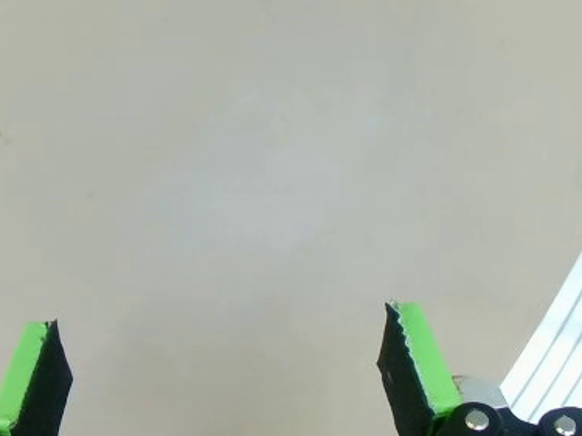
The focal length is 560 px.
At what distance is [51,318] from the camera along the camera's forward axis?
387 mm

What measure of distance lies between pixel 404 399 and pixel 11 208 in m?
0.361

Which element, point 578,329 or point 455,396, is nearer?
point 455,396

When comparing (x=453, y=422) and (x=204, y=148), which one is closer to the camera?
(x=453, y=422)

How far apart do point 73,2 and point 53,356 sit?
0.375m

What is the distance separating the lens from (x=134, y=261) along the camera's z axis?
0.399 m

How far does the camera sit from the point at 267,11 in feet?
1.402

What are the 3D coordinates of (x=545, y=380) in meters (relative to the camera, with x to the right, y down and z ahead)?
(0.293, 0.186, 0.580)

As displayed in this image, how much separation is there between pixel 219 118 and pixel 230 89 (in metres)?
0.025

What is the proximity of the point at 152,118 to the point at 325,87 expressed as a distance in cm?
13.4

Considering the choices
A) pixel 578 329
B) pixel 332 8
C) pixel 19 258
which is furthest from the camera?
pixel 578 329

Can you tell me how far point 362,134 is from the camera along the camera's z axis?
0.427m

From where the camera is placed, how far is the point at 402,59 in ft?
1.433

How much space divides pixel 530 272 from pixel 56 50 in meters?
0.422

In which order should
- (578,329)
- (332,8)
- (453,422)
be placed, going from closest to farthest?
1. (453,422)
2. (332,8)
3. (578,329)

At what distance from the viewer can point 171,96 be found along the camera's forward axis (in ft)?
1.354

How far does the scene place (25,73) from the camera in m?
0.400

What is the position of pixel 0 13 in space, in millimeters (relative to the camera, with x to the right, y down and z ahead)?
(-239, -170, 402)

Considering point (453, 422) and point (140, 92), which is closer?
point (453, 422)

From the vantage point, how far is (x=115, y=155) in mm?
404

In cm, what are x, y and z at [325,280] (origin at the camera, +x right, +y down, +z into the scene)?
(2.6, 4.6, 41.4)

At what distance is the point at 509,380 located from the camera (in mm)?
569

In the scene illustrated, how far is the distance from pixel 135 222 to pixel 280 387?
0.161m
